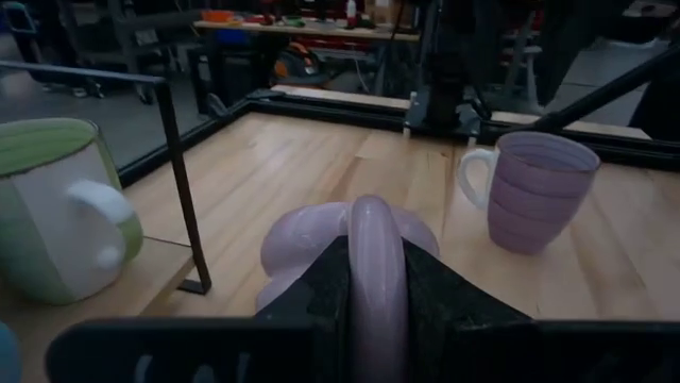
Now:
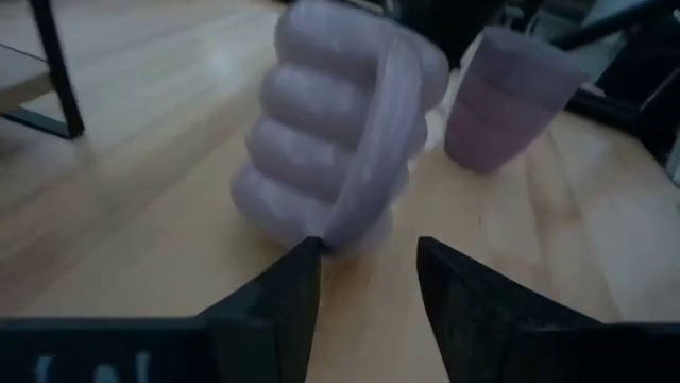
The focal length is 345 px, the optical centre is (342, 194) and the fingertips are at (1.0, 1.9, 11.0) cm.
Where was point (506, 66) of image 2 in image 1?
[525, 172]
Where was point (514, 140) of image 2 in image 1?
[550, 227]
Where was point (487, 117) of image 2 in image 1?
[520, 213]
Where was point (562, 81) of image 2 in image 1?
[580, 178]
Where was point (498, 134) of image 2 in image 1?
[534, 224]
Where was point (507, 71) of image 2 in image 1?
[527, 176]
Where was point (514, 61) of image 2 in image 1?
[532, 167]
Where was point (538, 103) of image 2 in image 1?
[563, 196]
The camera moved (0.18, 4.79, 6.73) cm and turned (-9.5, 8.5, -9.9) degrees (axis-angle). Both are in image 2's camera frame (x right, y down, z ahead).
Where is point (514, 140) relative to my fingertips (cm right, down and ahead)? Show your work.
In image 1: (550, 227)
Lens distortion: small
Without the rotation = (550, 227) rotated by (9.5, -8.5, 9.9) degrees = (481, 198)
Shift in y = 198 − 140 = 58 px
Pixels from centre = 198 − 194 = 4 px
Depth = (focal length × move down − pixels from centre × move ahead) ÷ shift = (345 × 4.79 − 4 × 6.73) ÷ 58 = (1652.55 − 26.92) ÷ 58 = 1625.63 ÷ 58 = 28.0 cm
Right of the camera = (x − centre x) × depth ÷ focal length = (514 − 342) × 28.0 ÷ 345 = 14.0 cm
Down from the camera = (y − centre y) × depth ÷ focal length = (140 − 194) × 28.0 ÷ 345 = -4.4 cm
From the fingertips = (right, down, depth) − fingertips = (14.0, -4.4, 28.0) − (1.0, 1.9, 11.0) = (13.0, -6.3, 17.0) cm
Would closing now pinch that exact spot? no
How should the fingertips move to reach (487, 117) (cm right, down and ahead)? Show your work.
In image 1: (520, 213)
Lens distortion: small
Without the rotation = (520, 213) rotated by (9.5, -8.5, 9.9) degrees = (459, 181)
Shift in y = 181 − 117 = 64 px
Pixels from centre = 181 − 194 = -13 px
Depth = (focal length × move down − pixels from centre × move ahead) ÷ shift = (345 × 4.79 − (-13) × 6.73) ÷ 64 = (1652.55 − (-87.49)) ÷ 64 = 1740.04 ÷ 64 = 27.2 cm
Right of the camera = (x − centre x) × depth ÷ focal length = (487 − 342) × 27.2 ÷ 345 = 11.4 cm
Down from the camera = (y − centre y) × depth ÷ focal length = (117 − 194) × 27.2 ÷ 345 = -6.1 cm
From the fingertips = (right, down, depth) − fingertips = (11.4, -6.1, 27.2) − (1.0, 1.9, 11.0) = (10.4, -8.0, 16.2) cm
Would closing now pinch that exact spot? no
